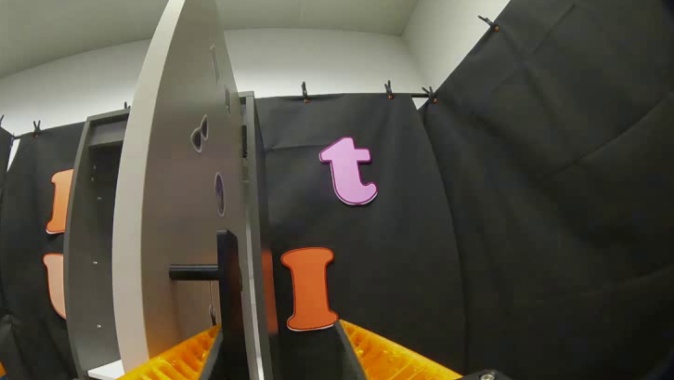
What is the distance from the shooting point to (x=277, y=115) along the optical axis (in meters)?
1.025

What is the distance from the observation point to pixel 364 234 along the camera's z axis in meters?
0.895

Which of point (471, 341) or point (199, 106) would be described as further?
point (471, 341)

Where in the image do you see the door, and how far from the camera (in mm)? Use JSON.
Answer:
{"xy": [174, 218], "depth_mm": 142}

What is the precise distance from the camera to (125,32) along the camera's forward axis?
1.526 m

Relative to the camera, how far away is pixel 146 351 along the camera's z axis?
0.084 metres

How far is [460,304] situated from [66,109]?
2.369 m

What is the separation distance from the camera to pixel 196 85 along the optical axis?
0.644 feet

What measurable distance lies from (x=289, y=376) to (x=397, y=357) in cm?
79.5

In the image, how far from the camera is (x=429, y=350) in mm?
771

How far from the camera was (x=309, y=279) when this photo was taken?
0.813 metres

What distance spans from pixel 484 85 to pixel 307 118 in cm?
63.0

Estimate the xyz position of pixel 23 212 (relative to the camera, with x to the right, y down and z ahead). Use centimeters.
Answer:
(-113.2, 10.0, 62.8)

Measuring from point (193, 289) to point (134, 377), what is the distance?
92mm

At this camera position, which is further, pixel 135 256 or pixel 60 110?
pixel 60 110

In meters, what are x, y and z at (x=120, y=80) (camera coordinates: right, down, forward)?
(-1.364, -0.829, 1.427)

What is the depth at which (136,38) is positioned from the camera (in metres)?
1.640

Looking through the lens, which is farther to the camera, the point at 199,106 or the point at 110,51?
the point at 110,51
